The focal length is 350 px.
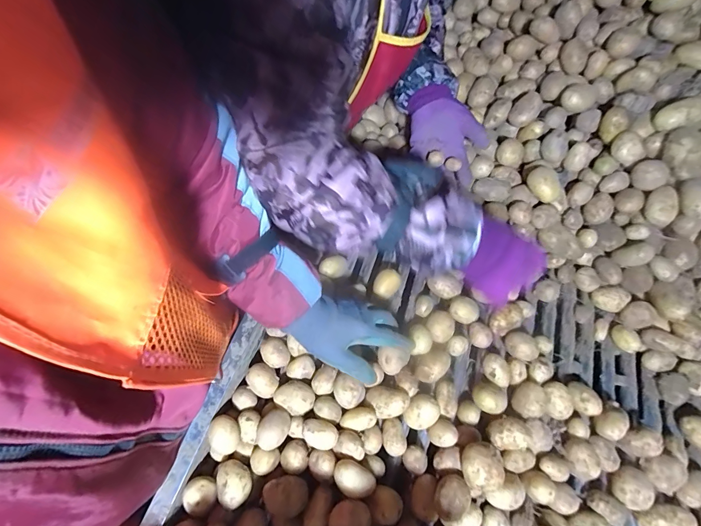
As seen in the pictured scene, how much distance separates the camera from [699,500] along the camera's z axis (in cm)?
46.5

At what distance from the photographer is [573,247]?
589 millimetres

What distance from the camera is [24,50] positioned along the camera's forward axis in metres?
0.127

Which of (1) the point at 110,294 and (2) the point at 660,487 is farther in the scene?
(2) the point at 660,487

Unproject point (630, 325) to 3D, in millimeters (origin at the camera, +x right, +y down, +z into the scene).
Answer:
(433, 97, 570)

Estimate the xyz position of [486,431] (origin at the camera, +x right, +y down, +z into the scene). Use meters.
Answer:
(0.179, 0.225, 0.478)

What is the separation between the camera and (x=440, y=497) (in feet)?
1.373

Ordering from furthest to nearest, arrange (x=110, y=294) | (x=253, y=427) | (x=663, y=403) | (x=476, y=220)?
(x=663, y=403) > (x=253, y=427) > (x=476, y=220) > (x=110, y=294)

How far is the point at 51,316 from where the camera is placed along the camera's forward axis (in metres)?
0.158

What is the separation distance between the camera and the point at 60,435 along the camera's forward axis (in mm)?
172

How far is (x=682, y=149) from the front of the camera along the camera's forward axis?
547mm

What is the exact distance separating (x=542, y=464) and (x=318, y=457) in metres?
0.288

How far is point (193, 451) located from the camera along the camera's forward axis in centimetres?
42.1

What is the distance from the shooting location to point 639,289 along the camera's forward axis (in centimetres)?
57.3

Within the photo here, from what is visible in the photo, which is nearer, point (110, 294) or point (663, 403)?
point (110, 294)

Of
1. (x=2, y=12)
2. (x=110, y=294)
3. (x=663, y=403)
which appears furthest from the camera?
(x=663, y=403)

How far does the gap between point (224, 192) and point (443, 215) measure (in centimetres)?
22.6

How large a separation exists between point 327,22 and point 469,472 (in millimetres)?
507

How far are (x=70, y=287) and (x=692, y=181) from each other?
763 mm

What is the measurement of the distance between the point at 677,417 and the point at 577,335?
0.514ft

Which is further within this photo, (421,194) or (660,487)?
(660,487)

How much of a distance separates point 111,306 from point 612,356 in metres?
0.681

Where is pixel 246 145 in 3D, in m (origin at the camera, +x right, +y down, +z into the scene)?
(-0.101, -0.113, 0.337)
